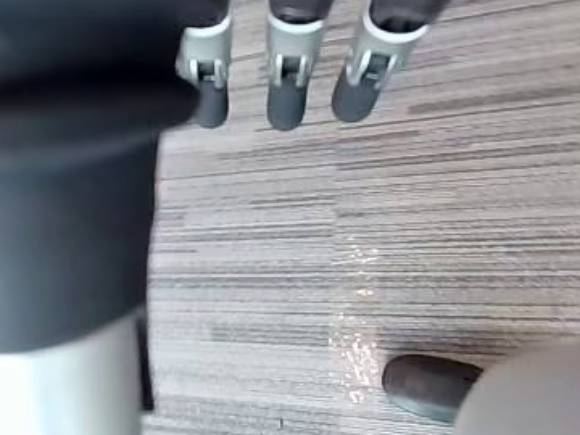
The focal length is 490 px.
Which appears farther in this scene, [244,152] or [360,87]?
[244,152]

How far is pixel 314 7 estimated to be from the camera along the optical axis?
0.429 ft

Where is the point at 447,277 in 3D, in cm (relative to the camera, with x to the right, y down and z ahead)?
(17.8, 7.0, 60.0)

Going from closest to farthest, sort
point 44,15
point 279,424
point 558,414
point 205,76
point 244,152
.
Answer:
point 44,15 → point 205,76 → point 558,414 → point 279,424 → point 244,152

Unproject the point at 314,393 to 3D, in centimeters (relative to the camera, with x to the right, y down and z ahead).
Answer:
(2.9, 21.4, 60.1)

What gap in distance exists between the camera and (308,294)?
63.1 cm

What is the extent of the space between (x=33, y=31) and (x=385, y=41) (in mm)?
121

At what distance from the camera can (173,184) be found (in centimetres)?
71.6

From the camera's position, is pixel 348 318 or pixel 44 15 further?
pixel 348 318

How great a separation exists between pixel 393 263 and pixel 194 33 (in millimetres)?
537

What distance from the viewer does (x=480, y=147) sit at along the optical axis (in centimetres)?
62.8

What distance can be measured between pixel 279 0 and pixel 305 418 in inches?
21.87

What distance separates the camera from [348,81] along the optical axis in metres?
0.18

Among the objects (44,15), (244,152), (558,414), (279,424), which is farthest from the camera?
(244,152)

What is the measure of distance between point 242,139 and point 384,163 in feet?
0.66

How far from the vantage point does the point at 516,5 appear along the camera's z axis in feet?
2.18

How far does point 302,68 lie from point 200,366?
543mm

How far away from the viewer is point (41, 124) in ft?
0.13

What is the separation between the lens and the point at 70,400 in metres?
0.05

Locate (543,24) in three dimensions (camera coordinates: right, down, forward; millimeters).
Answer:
(300, -232, 650)

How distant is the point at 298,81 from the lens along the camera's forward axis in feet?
0.60

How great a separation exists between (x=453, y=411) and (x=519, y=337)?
112mm

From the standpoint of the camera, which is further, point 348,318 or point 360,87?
point 348,318
